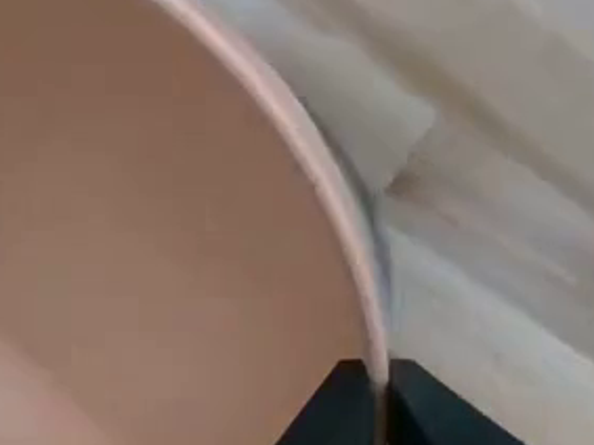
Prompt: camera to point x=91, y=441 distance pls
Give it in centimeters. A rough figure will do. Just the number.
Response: 15

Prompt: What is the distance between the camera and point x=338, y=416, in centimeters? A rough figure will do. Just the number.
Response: 8

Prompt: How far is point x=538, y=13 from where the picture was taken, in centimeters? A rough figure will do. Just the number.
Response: 24

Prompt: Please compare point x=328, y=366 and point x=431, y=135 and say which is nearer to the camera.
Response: point x=328, y=366

